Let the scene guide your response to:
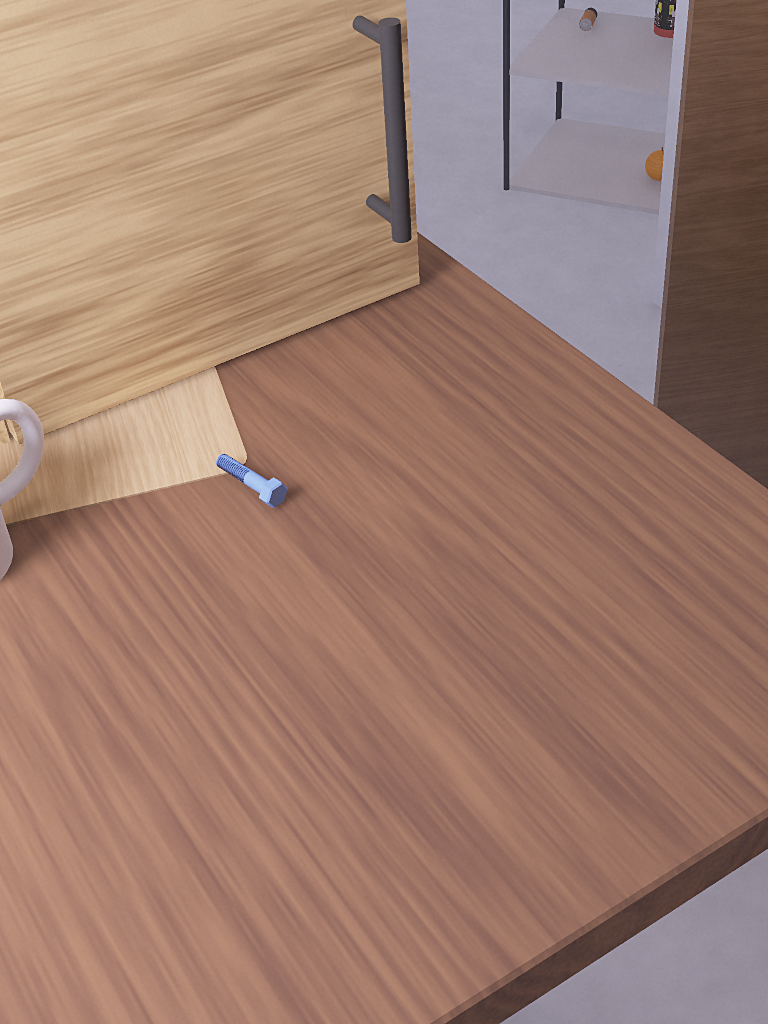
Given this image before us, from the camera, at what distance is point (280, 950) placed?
0.505m

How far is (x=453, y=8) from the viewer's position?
3.396 metres

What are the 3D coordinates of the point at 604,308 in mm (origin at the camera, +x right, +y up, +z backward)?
(380, 351, -2375)

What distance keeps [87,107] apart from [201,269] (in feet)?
0.373

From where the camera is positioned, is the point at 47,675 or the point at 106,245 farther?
the point at 106,245

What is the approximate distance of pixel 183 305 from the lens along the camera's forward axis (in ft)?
2.437

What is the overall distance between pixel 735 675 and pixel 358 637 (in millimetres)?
165

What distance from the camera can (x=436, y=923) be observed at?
1.670ft

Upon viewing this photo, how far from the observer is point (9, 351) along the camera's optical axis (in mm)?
700

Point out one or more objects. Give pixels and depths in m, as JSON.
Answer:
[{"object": "bolt", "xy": [254, 480], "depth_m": 0.689}]

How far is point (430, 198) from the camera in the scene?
8.848 ft

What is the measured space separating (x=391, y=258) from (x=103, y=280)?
18.0 centimetres

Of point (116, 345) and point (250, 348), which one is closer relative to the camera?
point (116, 345)

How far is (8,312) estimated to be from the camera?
0.687m

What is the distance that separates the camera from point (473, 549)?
25.91 inches

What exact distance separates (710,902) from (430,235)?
1467 millimetres

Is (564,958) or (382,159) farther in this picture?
(382,159)

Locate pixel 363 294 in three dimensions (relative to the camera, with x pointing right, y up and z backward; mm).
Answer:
(-12, 128, -809)
